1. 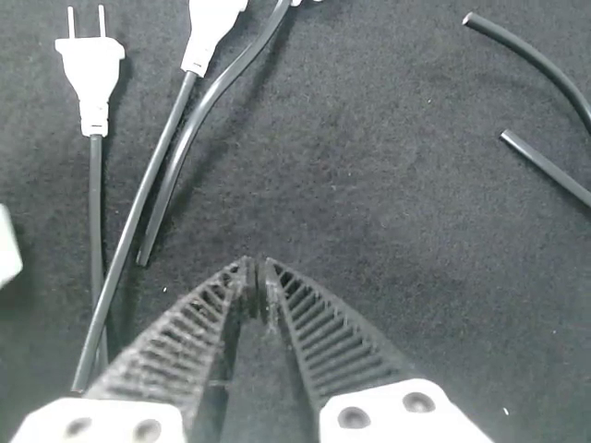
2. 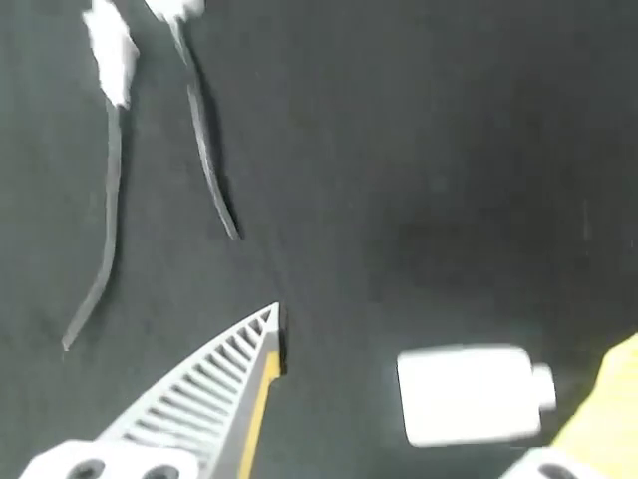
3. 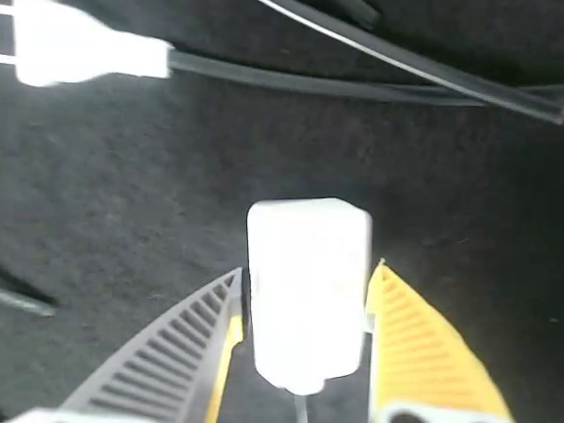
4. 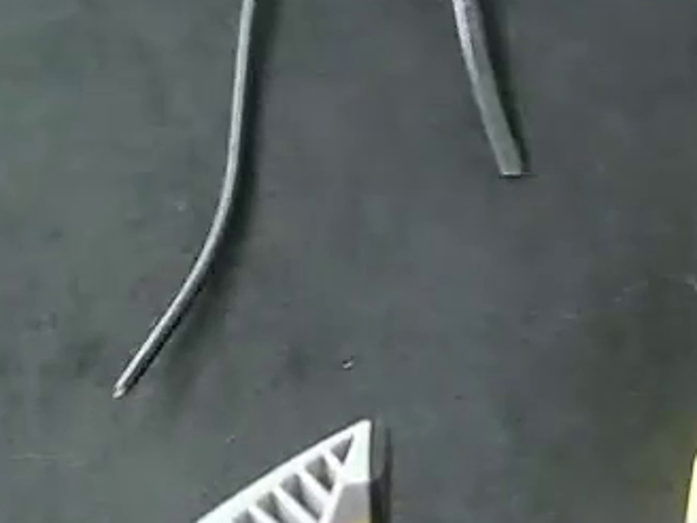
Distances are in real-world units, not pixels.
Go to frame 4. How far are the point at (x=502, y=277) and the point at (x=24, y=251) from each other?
It comes to 0.110 m.
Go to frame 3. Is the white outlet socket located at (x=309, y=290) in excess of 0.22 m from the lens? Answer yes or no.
no
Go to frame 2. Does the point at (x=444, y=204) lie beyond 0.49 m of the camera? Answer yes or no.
no
